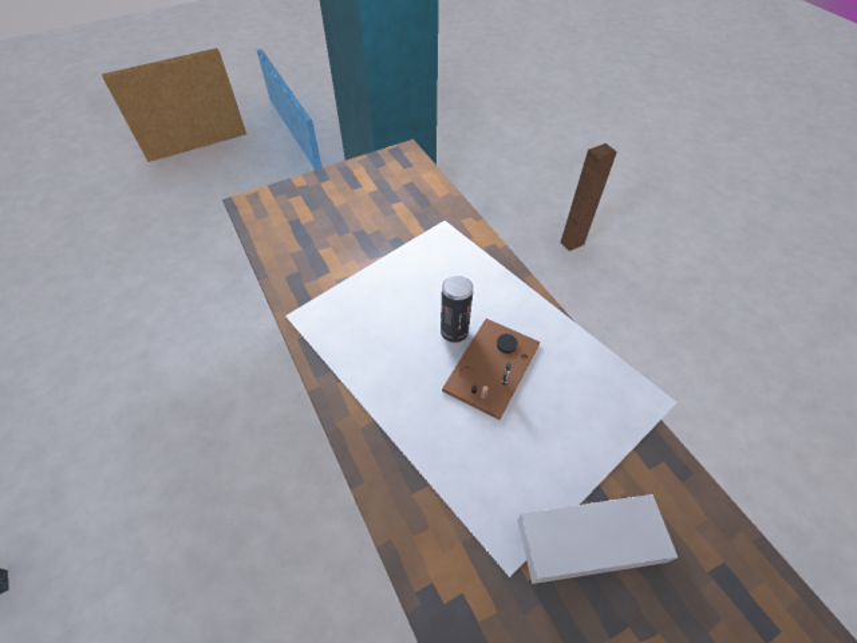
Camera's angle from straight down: 36 deg
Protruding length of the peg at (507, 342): 0.9 cm
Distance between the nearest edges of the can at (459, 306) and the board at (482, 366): 1.3 cm
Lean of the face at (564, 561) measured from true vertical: 90 deg
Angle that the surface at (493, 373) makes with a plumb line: 90 deg
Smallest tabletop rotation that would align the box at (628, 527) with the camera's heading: 82 deg
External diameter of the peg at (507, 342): 3.7 cm
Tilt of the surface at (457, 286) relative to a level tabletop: 0 deg
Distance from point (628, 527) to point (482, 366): 33.1 cm
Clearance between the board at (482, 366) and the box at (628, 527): 15.9 cm
